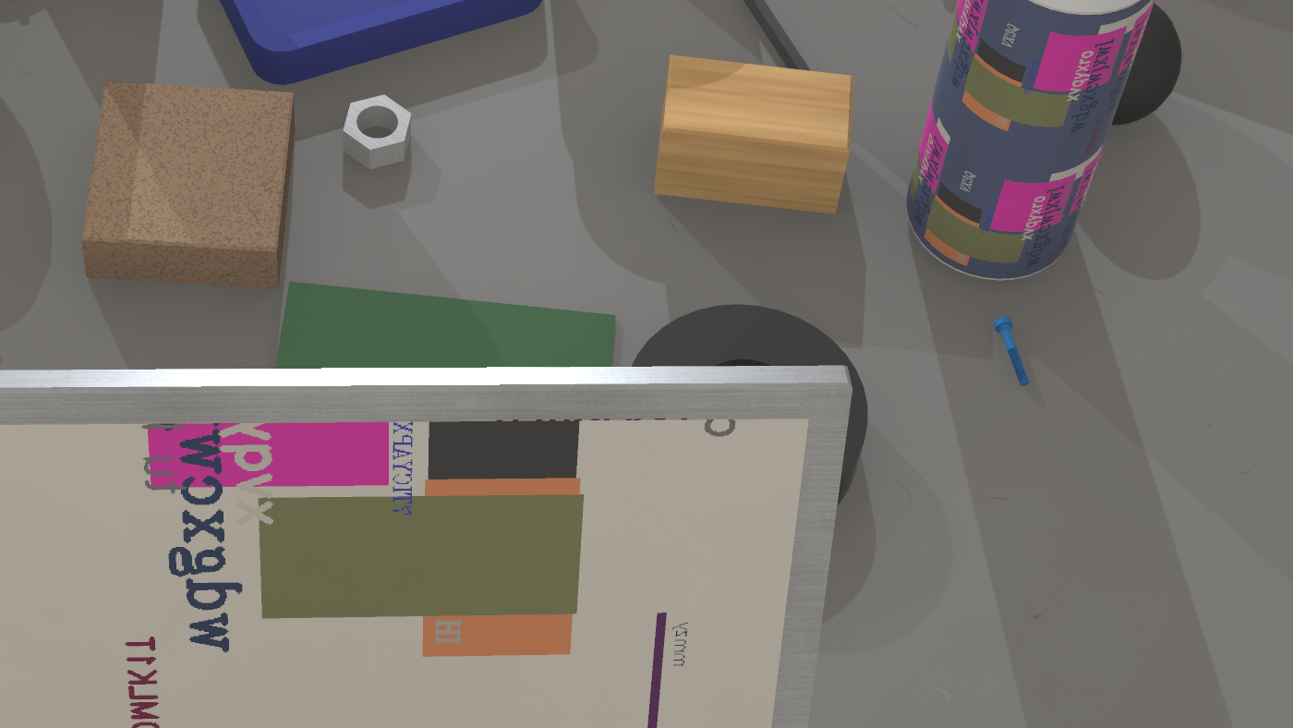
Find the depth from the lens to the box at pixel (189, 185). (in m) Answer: Approx. 0.852 meters
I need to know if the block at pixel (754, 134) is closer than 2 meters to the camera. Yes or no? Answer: Yes
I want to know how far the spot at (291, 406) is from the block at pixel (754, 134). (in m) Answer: Approx. 0.283 meters
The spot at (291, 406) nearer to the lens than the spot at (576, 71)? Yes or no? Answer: Yes
